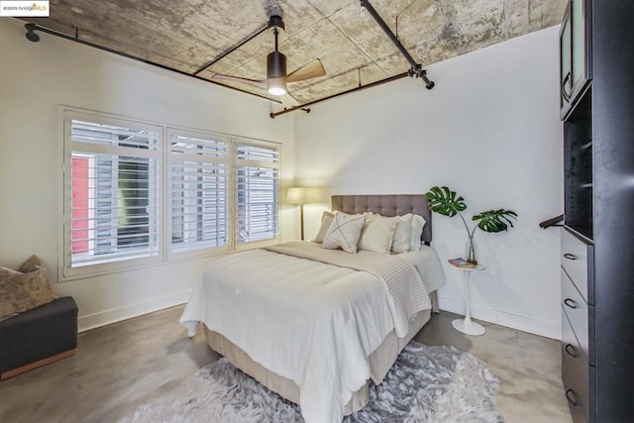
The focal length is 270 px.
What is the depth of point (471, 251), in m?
3.039
